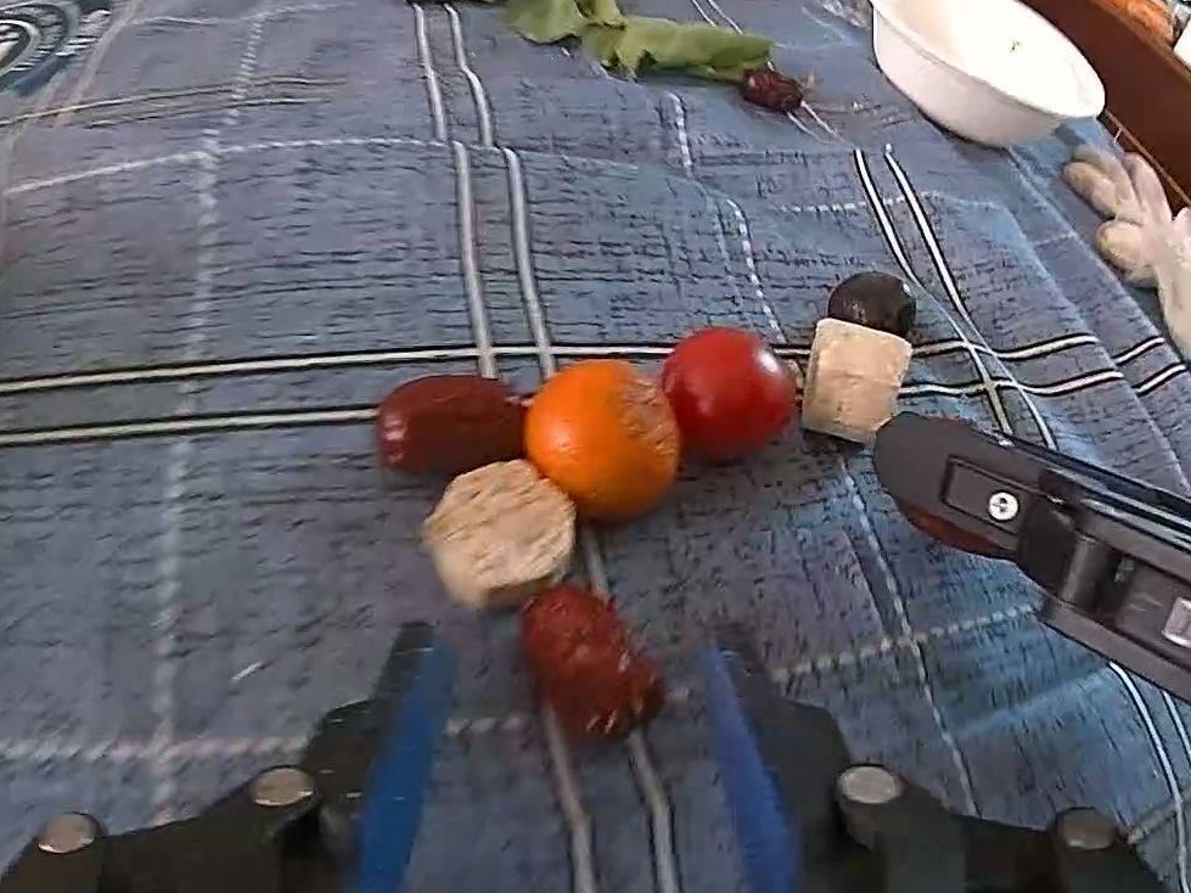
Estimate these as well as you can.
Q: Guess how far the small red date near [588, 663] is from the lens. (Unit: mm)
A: 123 millimetres
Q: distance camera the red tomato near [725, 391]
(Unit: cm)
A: 16.0 centimetres
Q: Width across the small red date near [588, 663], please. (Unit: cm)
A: 1.9 centimetres
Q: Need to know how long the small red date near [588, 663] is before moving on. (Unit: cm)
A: 2.9 centimetres
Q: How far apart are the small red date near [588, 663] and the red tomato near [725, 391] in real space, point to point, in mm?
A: 68 millimetres
